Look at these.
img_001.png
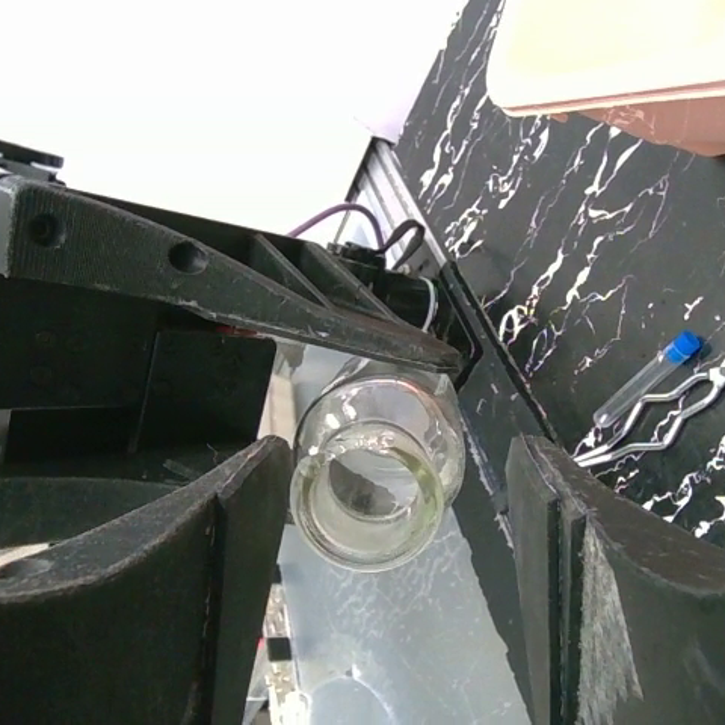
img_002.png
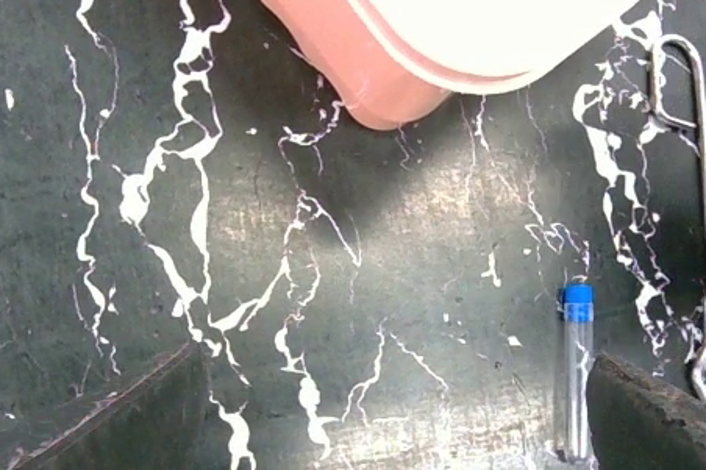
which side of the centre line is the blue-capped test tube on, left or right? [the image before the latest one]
right

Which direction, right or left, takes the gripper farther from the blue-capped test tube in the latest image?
left

